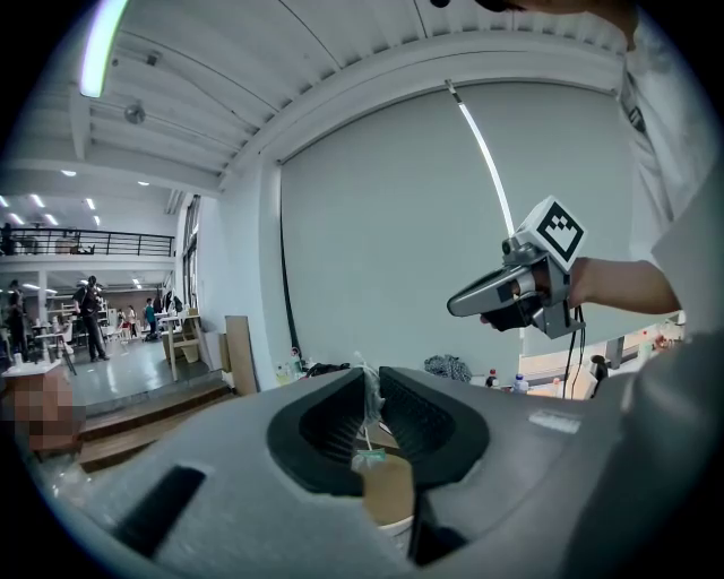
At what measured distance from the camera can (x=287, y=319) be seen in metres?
1.515

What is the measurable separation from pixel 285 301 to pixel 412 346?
1190 millimetres

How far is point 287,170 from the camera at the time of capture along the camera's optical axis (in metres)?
1.495

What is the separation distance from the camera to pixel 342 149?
3.905 ft

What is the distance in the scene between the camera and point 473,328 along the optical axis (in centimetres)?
85.5

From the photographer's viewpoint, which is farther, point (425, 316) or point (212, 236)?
point (212, 236)

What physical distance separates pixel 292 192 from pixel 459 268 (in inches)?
62.68

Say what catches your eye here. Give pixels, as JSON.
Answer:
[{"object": "thin white tea bag", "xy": [373, 392]}]

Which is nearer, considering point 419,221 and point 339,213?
point 419,221

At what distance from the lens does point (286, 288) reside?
1528 mm

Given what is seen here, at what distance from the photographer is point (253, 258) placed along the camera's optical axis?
4.467 ft

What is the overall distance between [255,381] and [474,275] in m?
2.093

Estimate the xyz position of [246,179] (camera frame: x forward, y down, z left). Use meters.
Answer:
(1.492, -1.212, 1.349)

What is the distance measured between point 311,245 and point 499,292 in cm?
138.7

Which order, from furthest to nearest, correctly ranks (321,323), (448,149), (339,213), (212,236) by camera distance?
(212,236), (321,323), (339,213), (448,149)

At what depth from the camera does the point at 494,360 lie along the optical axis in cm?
79.4

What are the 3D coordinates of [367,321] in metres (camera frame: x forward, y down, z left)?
(1.165, 0.240, -0.004)

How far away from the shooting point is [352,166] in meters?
1.157
